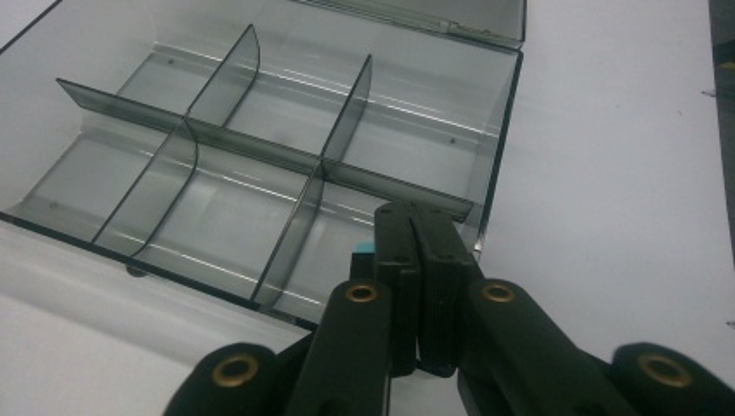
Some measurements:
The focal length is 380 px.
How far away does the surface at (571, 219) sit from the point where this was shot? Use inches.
It's roughly 6.5 inches from the lens.

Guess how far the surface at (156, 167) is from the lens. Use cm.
Approximately 14.2 centimeters.

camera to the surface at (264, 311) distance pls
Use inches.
It's roughly 3.9 inches from the lens.

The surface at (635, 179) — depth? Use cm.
Roughly 17.4 centimeters.

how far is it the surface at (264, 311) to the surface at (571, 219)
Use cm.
About 13.5 centimeters, straight-line.

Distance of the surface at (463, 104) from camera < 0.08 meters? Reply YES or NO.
NO

